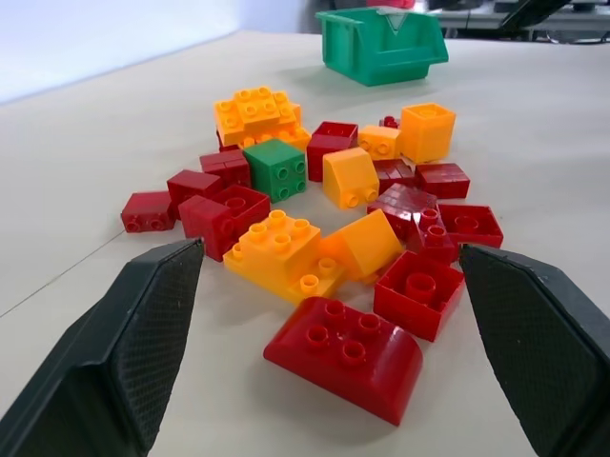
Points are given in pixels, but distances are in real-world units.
[INFO] distance the spot at (119,255) to the spot at (283,307): 110 millimetres
[INFO] front-most of the spot at (233,346), the spot at (60,304): the spot at (233,346)
[INFO] nearer the camera, the spot at (119,255) or the spot at (343,444): the spot at (343,444)
[INFO] the spot at (239,385) depth: 146 millimetres
[INFO] depth at the spot at (410,22): 500 millimetres
[INFO] the spot at (283,307) depth value: 180 millimetres
